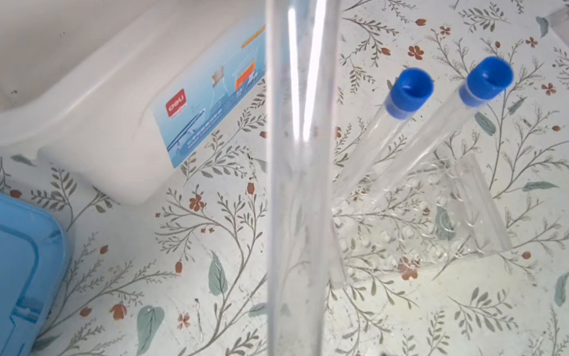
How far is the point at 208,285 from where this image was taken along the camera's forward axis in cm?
27.4

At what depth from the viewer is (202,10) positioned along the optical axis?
147 mm

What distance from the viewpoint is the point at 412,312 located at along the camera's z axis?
28.5 centimetres

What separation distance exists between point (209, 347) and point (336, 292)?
4.09 inches

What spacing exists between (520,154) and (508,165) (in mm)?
18

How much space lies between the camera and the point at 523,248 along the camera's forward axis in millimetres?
313

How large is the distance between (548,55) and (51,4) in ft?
1.616

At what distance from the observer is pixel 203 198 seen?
0.973 feet

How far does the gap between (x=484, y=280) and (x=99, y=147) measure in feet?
0.987

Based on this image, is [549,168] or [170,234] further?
[549,168]

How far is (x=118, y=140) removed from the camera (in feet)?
0.605

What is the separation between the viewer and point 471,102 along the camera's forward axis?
0.172 m

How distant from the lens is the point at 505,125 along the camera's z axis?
0.354m

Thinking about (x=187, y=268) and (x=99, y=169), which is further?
(x=187, y=268)

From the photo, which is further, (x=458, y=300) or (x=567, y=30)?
(x=567, y=30)

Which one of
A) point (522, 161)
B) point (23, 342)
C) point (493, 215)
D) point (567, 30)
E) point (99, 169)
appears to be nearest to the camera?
point (99, 169)

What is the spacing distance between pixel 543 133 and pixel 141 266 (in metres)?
0.383

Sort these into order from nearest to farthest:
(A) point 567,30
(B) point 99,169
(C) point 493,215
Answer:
(B) point 99,169
(C) point 493,215
(A) point 567,30

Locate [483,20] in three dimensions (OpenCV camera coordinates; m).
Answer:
(0.214, -0.159, 0.398)

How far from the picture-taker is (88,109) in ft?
0.422

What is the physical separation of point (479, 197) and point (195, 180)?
0.244 m

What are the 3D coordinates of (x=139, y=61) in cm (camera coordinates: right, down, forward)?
(-5.8, -4.3, 13.6)

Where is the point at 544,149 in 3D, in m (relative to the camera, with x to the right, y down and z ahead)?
(0.242, -0.025, 0.349)
